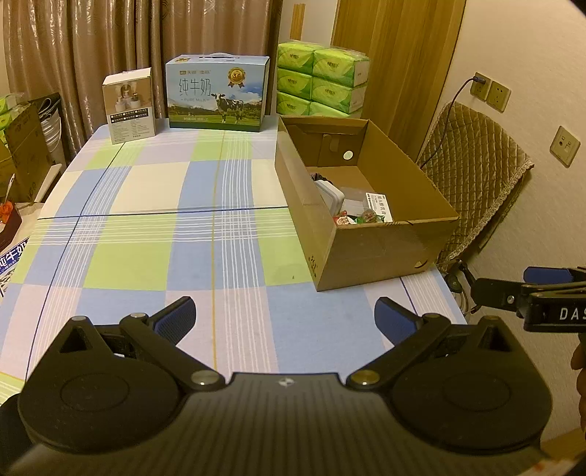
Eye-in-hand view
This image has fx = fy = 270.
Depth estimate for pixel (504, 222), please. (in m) Approx. 0.683m
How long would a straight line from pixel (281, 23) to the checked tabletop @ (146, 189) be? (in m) Approx. 1.250m
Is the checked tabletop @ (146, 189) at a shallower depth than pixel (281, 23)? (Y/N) Y
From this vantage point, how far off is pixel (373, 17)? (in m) Approx. 0.622m
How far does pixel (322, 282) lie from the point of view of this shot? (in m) Approx. 0.377m
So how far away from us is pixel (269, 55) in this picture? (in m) Approx. 1.340m
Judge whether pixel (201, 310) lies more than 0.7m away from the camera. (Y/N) N
